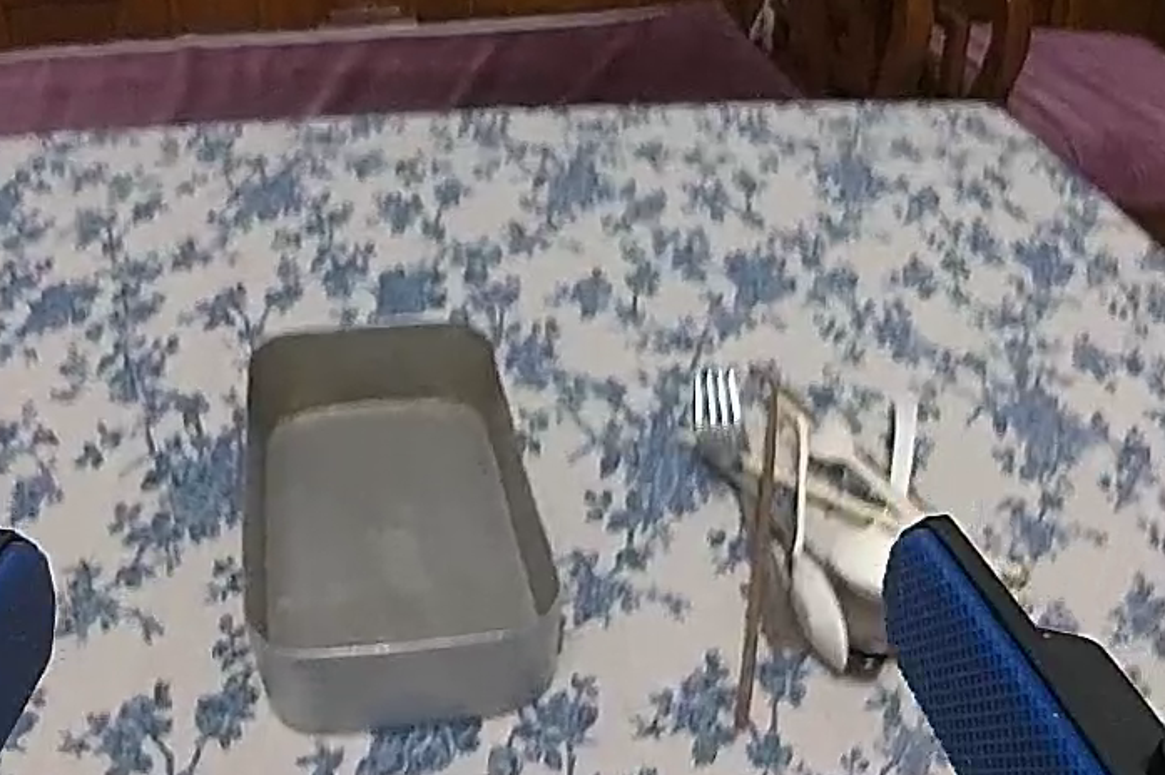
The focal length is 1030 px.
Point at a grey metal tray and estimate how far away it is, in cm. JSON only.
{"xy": [400, 567], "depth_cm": 45.1}
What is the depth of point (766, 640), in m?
0.410
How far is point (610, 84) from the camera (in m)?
1.253
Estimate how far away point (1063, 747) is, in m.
0.070
